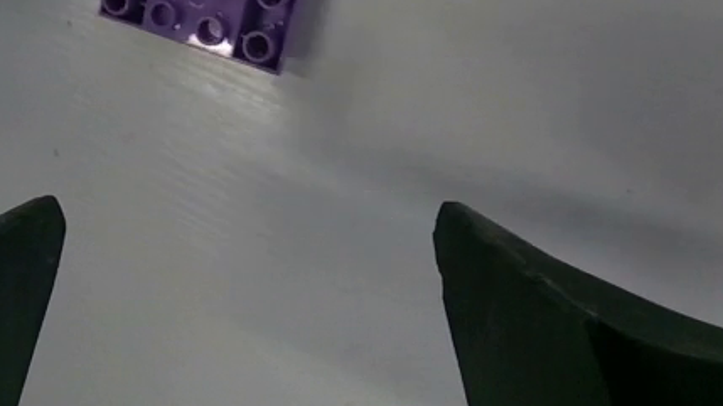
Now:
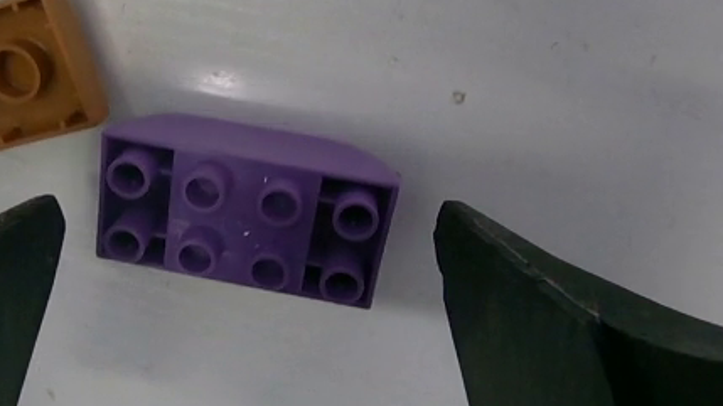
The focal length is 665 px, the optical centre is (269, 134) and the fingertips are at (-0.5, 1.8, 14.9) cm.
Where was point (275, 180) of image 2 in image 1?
out of view
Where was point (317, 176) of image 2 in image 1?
out of view
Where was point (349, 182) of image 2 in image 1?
out of view
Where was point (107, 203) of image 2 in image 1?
out of view
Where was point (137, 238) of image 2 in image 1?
out of view
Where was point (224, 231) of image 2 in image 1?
out of view
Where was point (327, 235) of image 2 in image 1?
[253, 6]
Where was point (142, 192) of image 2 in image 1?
out of view
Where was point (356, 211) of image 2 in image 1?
out of view
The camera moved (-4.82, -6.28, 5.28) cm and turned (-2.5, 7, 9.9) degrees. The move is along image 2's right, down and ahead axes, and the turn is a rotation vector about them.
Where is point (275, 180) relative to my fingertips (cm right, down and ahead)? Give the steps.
In image 1: out of view, so can't triangulate
Depth by eye ≈ 13.4 cm
Right of the camera = (x - centre x) · depth / focal length = (275 - 269) · 13.4 / 665 = 0.1 cm
Down from the camera = (y - centre y) · depth / focal length = (180 - 134) · 13.4 / 665 = 0.9 cm
From the fingertips = (right, down, depth) - fingertips = (0.1, 0.9, 13.4) - (-0.5, 1.8, 14.9) = (0.6, -0.9, -1.5) cm
Would the fingertips close on that exact spot? maybe
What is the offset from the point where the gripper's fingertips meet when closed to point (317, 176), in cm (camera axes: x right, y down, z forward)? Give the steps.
In image 1: out of view, so can't triangulate
Depth by eye ≈ 13.3 cm
Right of the camera = (x - centre x) · depth / focal length = (317 - 269) · 13.3 / 665 = 1.0 cm
Down from the camera = (y - centre y) · depth / focal length = (176 - 134) · 13.3 / 665 = 0.8 cm
From the fingertips = (right, down, depth) - fingertips = (1.0, 0.8, 13.3) - (-0.5, 1.8, 14.9) = (1.5, -1.0, -1.6) cm
Would the fingertips close on that exact spot? no
